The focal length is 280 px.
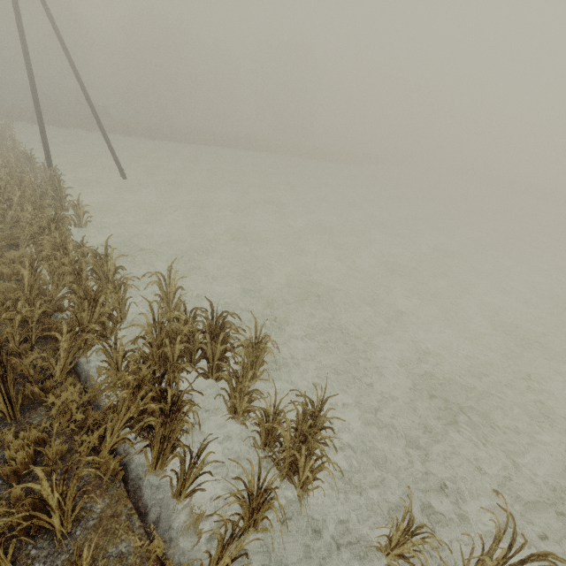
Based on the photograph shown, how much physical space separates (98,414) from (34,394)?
1.17 meters

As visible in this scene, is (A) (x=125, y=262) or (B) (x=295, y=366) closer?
(B) (x=295, y=366)

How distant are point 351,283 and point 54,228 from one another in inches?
419

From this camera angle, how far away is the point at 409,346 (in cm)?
869

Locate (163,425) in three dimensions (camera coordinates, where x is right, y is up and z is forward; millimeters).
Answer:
(-1733, -2066, 4094)

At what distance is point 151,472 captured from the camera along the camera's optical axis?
438cm

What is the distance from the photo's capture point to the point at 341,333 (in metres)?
8.68

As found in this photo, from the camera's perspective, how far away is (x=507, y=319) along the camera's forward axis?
11.2m

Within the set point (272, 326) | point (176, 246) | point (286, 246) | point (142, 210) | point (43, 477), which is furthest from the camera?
point (142, 210)

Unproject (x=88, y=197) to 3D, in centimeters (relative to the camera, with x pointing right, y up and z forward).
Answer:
(-1079, 474, 1573)

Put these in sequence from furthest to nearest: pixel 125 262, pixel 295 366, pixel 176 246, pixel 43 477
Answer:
1. pixel 176 246
2. pixel 125 262
3. pixel 295 366
4. pixel 43 477

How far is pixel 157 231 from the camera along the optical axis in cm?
1323

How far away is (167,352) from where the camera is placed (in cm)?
566

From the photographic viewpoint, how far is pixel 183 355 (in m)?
6.06

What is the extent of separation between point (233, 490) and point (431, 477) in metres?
3.66

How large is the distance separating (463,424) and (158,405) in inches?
258

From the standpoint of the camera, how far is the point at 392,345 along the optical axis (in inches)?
338

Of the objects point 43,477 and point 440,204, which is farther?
point 440,204

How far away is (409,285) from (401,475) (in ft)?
28.9

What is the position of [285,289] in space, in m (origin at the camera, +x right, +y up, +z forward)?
(0.08, -0.25, 10.46)

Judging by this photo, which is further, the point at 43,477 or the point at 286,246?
the point at 286,246
